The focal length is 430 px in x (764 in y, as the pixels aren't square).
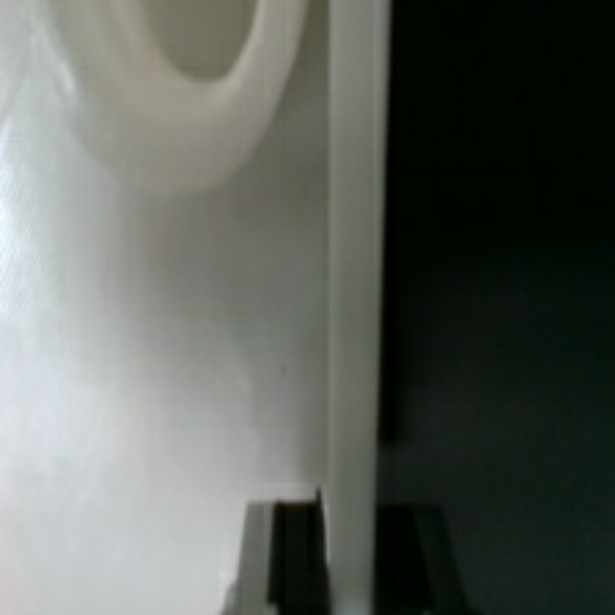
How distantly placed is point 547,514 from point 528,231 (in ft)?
0.13

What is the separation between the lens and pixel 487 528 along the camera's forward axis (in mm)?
98

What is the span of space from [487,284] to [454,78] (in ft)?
0.08

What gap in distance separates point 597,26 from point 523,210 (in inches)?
0.82

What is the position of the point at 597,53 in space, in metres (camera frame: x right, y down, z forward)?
(0.050, -0.025, 0.076)

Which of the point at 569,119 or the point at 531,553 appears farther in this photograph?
the point at 531,553

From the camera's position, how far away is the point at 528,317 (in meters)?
0.09

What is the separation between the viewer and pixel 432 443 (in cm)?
9.4

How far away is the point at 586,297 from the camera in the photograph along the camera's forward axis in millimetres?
86

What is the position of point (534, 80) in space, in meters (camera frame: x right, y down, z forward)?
(0.039, -0.022, 0.077)

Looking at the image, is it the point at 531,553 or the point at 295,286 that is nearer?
the point at 295,286

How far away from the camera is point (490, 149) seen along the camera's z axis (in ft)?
0.26

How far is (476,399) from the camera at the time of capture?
0.09 m

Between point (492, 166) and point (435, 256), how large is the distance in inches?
0.54

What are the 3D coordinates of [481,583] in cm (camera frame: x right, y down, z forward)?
(4.0, 3.7, 10.2)

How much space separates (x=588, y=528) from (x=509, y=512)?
0.02 meters

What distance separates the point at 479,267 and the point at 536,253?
0.01 metres

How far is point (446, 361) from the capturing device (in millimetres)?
90

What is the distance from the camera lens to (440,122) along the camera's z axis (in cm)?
7.9

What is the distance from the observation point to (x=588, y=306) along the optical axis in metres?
0.09
